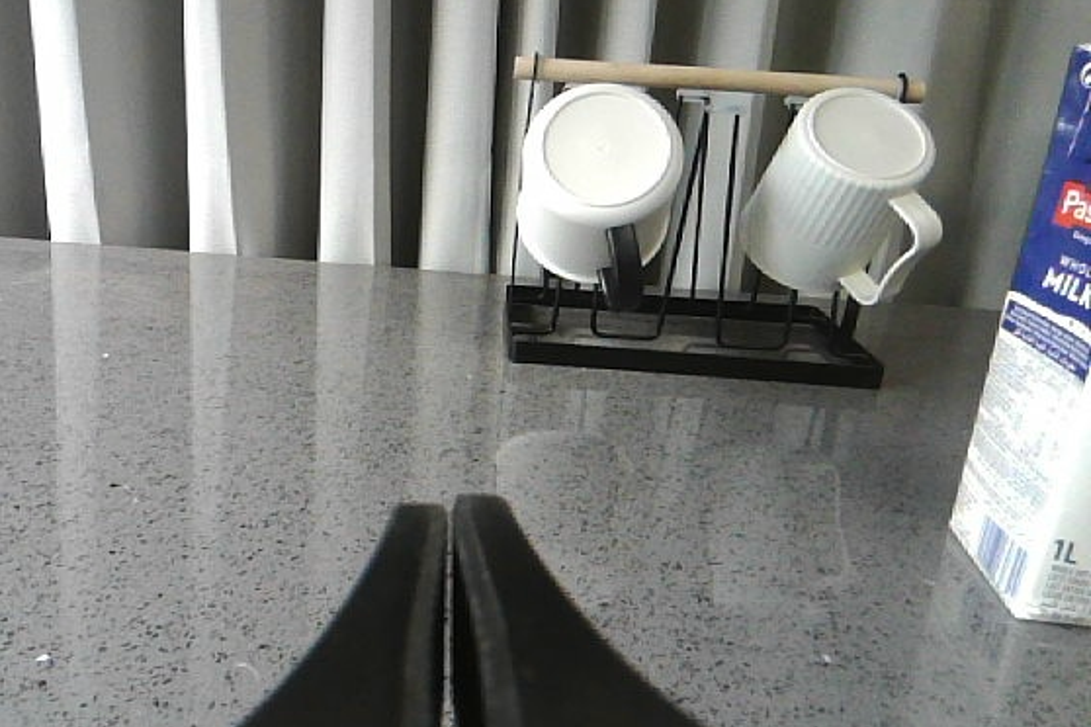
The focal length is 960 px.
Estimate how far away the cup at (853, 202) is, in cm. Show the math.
Physical size ≈ 11.2 cm
Opposite edges: (805, 289), (906, 109)
Size in the image = sqrt((906 - 805)^2 + (289 - 109)^2) = 206 px
Distance from the camera = focal length * physical size / size in the image = 960 * 11.2 / 206 = 52.2 cm
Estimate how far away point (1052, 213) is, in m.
0.367
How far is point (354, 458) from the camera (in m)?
0.445
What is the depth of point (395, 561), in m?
0.096
